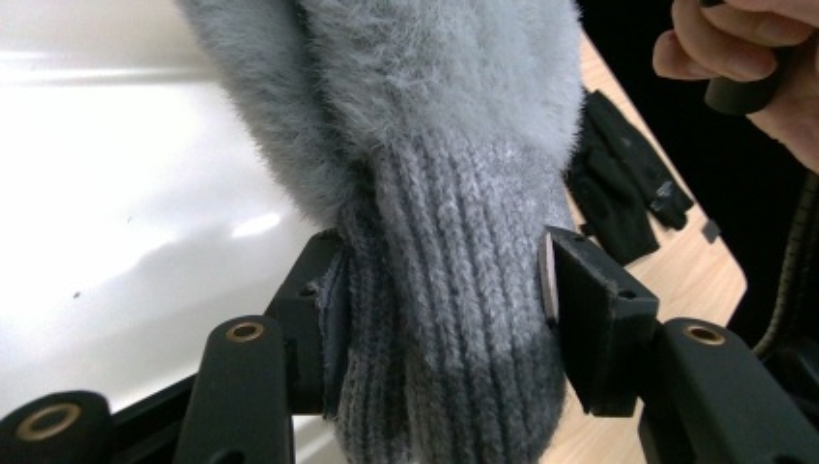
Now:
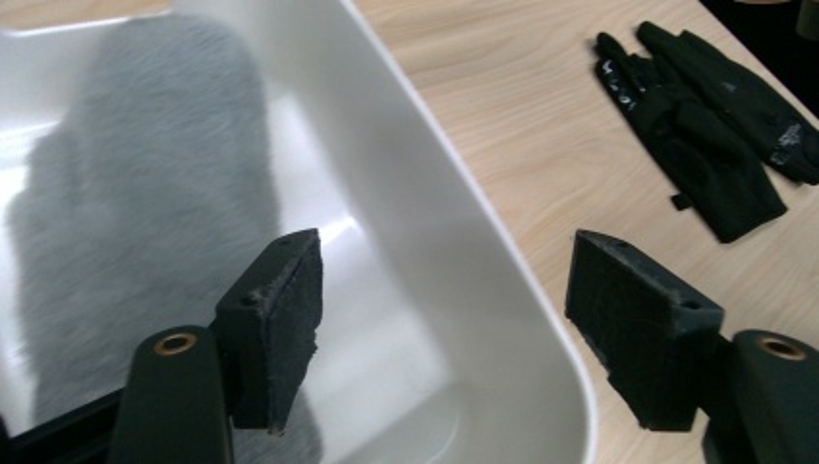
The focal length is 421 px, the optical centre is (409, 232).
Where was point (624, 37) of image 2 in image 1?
hidden
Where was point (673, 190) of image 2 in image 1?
[581, 220]
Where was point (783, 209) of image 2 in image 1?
[656, 246]
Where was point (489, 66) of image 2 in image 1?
hidden
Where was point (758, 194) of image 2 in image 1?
[641, 231]
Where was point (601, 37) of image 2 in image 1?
hidden
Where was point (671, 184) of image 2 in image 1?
[580, 215]
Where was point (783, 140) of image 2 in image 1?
[659, 191]
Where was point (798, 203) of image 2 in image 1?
[667, 243]
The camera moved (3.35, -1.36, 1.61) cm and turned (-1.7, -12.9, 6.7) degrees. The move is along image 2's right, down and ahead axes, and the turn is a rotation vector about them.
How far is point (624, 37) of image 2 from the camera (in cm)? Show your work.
Same point in image 1: hidden, so can't triangulate
Depth by eye: about 41.9 cm
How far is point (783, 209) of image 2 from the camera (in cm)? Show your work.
Same point in image 1: (656, 246)
Lens distortion: small
Without the rotation = (656, 246) rotated by (1.7, 12.9, -6.7) degrees = (805, 194)
Disparity in x = 805 - 783 = 22 px
Pixels from centre = 805 - 409 = 396 px
Depth = (focal length * move right - pixels from centre * move ahead) / disparity = (421 * 3.35 - 396 * 1.61) / 22 = (1410.35 - 637.56) / 22 = 772.79 / 22 = 35.1 cm
